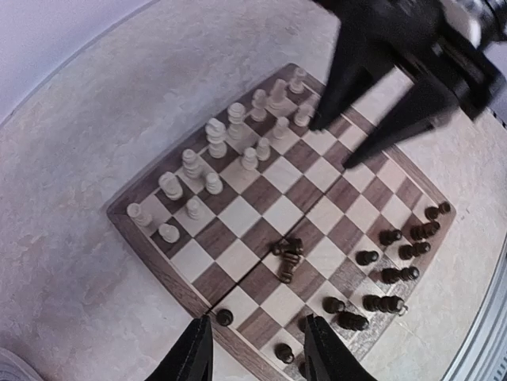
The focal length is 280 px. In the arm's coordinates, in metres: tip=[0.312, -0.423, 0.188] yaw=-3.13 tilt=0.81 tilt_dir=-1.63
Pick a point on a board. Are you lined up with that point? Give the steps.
Board: at (299, 194)
Spot straight below the gripper: (244, 307)
Error right in the picture ≈ 0.055 m
Error up in the picture ≈ 0.106 m
Picture right, in the arm's axes = (cos(yaw), sin(yaw)) = (cos(-3.13), sin(-3.13)) = (-1.000, -0.012)
Picture up, in the arm's axes = (-sin(yaw), cos(yaw)) = (0.012, -1.000)
Move = error right * picture right + error up * picture up = 0.055 * (-1.000, -0.012) + 0.106 * (0.012, -1.000) = (-0.054, -0.107) m
Goal = tip + move = (0.312, -0.423) + (-0.054, -0.107) = (0.258, -0.530) m
Distance to move = sqrt((-0.054)^2 + (-0.107)^2) = 0.120 m
Lined up (within 0.02 m)? 0.120 >= 0.02, so no
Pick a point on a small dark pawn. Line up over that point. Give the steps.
Small dark pawn: at (365, 257)
Spot straight below the gripper: (244, 307)
Error right in the picture ≈ 0.112 m
Error up in the picture ≈ 0.039 m
Picture right, in the arm's axes = (cos(yaw), sin(yaw)) = (cos(-3.13), sin(-3.13)) = (-1.000, -0.012)
Picture up, in the arm's axes = (-sin(yaw), cos(yaw)) = (0.012, -1.000)
Move = error right * picture right + error up * picture up = 0.112 * (-1.000, -0.012) + 0.039 * (0.012, -1.000) = (-0.112, -0.040) m
Goal = tip + move = (0.312, -0.423) + (-0.112, -0.040) = (0.200, -0.463) m
Distance to move = sqrt((-0.112)^2 + (-0.040)^2) = 0.119 m
Lined up before moving (within 0.02 m)? 0.119 >= 0.02, so no
